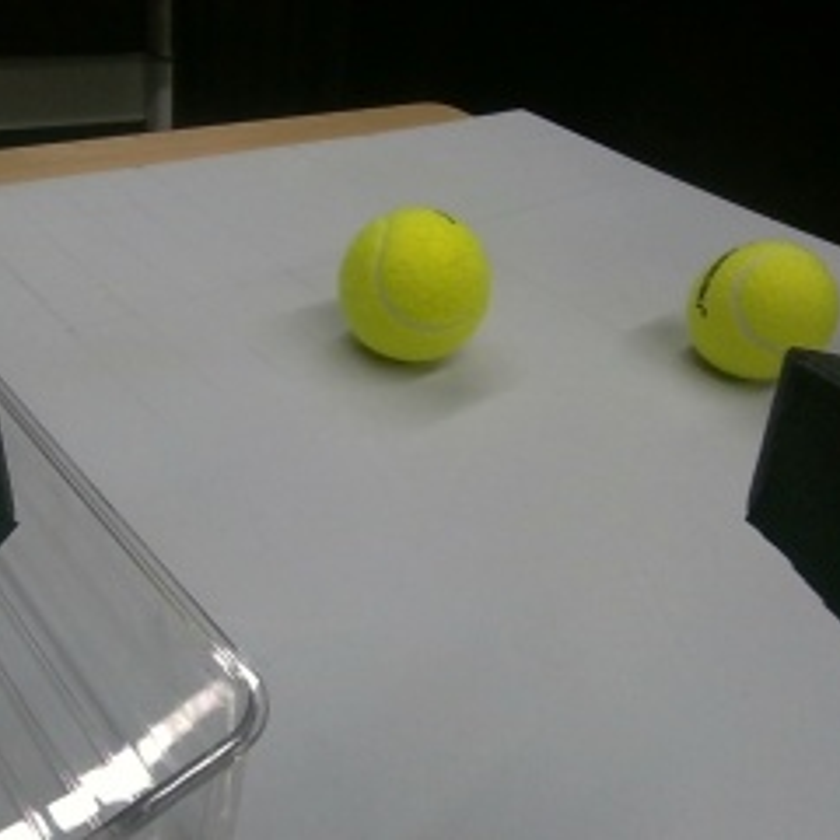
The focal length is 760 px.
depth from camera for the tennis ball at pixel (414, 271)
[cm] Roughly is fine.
~31 centimeters
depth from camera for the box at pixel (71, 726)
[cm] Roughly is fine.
~19 centimeters
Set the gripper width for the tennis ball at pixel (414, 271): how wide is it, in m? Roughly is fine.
~0.06 meters
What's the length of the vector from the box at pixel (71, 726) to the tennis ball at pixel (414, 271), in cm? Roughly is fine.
~20 centimeters
